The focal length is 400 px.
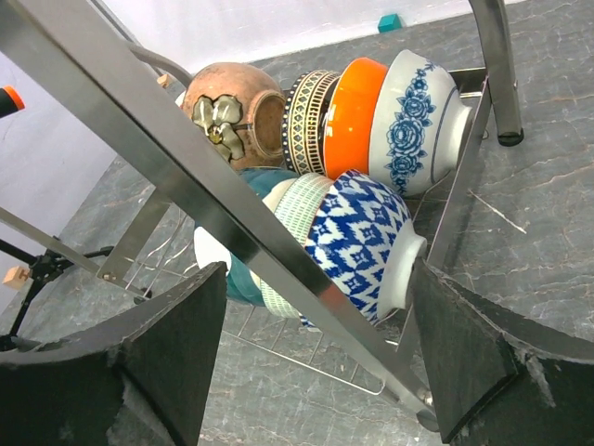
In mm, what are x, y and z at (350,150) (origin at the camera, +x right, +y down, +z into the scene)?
(40, -53, 296)

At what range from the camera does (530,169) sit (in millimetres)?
343

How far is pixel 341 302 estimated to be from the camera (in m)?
0.14

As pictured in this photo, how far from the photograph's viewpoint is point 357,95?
0.951ft

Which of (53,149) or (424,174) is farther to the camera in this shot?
(53,149)

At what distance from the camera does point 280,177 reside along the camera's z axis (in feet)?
0.98

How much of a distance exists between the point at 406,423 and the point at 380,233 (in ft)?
0.49

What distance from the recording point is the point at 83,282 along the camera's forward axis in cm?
61.6

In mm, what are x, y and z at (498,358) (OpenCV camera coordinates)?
(38, 26, 73)

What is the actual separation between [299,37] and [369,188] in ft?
1.78

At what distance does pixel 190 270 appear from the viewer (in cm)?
50.4

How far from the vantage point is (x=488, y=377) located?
3.06 inches

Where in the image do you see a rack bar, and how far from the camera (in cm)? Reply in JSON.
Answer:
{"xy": [211, 177], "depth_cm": 9.0}

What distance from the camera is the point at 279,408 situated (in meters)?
0.34

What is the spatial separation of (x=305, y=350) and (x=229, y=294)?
0.340 ft

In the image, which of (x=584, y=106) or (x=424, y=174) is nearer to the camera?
(x=424, y=174)

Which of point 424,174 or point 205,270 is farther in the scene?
point 424,174

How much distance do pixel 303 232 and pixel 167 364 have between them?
0.543 ft
